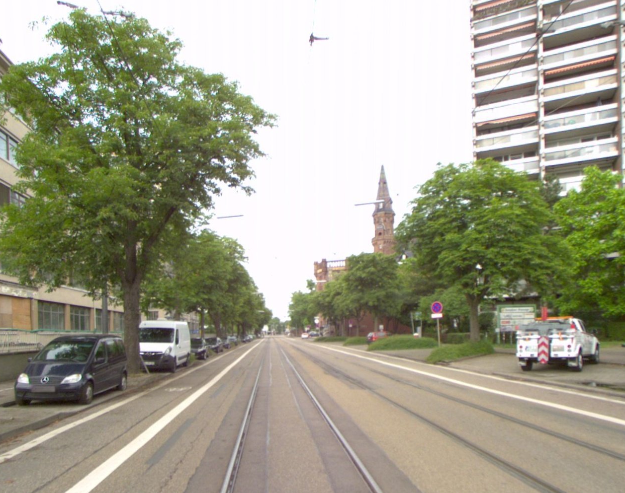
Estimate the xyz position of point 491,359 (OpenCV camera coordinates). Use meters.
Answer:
(9.10, 5.79, 22.81)

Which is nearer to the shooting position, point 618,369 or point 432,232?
point 618,369

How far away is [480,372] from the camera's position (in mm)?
17282

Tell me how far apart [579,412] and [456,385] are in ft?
15.8

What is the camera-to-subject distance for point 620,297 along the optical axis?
30.8 metres

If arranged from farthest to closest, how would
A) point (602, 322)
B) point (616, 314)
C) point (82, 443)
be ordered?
1. point (602, 322)
2. point (616, 314)
3. point (82, 443)

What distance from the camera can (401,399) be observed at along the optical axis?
423 inches

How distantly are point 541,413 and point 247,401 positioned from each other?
21.2 feet

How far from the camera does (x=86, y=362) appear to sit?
11118 millimetres

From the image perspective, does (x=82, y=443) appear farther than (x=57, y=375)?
No

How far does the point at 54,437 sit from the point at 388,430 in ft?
19.6

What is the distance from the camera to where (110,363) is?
1231 centimetres

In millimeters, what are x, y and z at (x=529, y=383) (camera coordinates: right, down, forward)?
(6756, 4288, 13838)

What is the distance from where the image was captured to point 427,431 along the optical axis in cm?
719

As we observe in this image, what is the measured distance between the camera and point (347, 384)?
13.9m

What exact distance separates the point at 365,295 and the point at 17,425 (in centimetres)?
4337

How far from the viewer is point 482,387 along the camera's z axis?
13.1 metres

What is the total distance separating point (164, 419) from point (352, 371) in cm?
1110

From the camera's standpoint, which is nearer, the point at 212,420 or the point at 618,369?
the point at 212,420

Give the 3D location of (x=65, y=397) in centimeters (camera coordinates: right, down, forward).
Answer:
(-590, 356, 1005)

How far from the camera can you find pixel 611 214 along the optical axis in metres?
32.2

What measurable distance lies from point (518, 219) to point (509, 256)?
2.10 metres

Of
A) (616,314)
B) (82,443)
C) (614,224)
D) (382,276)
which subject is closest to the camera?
(82,443)
